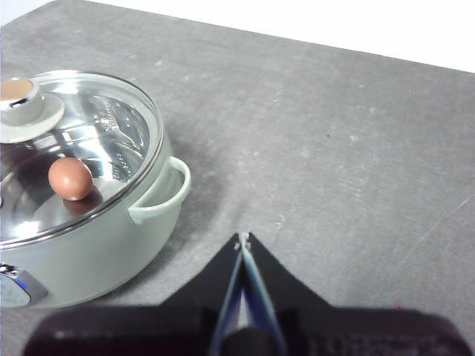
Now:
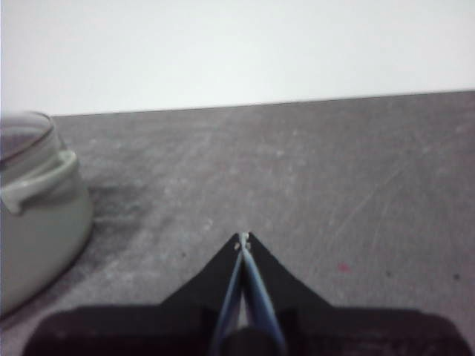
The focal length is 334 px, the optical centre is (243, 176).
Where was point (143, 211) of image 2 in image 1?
[220, 186]
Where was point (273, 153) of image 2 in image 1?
[347, 138]
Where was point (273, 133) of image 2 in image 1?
[349, 105]
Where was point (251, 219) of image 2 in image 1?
[321, 226]
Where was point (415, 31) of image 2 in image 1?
out of view
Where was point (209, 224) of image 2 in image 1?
[281, 221]
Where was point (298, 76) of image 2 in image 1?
[390, 27]
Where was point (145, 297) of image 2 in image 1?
hidden
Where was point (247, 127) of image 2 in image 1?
[321, 87]
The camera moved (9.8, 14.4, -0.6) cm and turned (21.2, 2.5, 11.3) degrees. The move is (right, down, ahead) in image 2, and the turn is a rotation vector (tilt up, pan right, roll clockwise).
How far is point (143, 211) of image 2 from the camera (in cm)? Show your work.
Same point in image 1: (220, 186)
Lens distortion: small
Corrected for the turn = (220, 186) rotated by (-21.2, -2.5, -11.3) degrees = (218, 323)
Disparity in y = 323 - 211 = 112 px
Pixels from centre = 323 - 176 = 147 px
Depth = (focal length * move down - pixels from centre * move ahead) / disparity = (334 * 14.4 - 147 * (-0.6)) / 112 = (4809.6 - (-88.2)) / 112 = 4897.8 / 112 = 43.7 cm
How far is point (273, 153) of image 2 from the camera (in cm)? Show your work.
Same point in image 1: (347, 138)
Lens distortion: small
Corrected for the turn = (347, 138) rotated by (-21.2, -2.5, -11.3) degrees = (336, 244)
Disparity in y = 244 - 153 = 91 px
Pixels from centre = 244 - 176 = 68 px
Depth = (focal length * move down - pixels from centre * move ahead) / disparity = (334 * 14.4 - 68 * (-0.6)) / 91 = (4809.6 - (-40.8)) / 91 = 4850.4 / 91 = 53.3 cm
